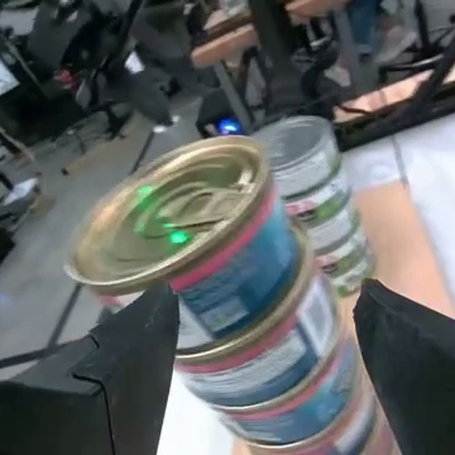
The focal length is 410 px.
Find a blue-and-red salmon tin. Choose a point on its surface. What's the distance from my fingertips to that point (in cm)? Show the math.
Where the fingertips would meet: at (265, 303), depth ≈ 11.0 cm
Blue-and-red salmon tin: at (242, 373), depth ≈ 16.1 cm
Forward = object depth - fingertip depth = 16.1 - 11.0 = 5.1 cm
Right of the fingertips ≈ -0.4 cm
Down from the fingertips ≈ 3.7 cm
Distance = √(forward² + right² + down²) = √(5.1² + (-0.4)² + 3.7²) = 6.3 cm
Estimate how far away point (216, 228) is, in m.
0.139
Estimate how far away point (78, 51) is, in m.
0.344
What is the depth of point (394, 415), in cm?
8.5
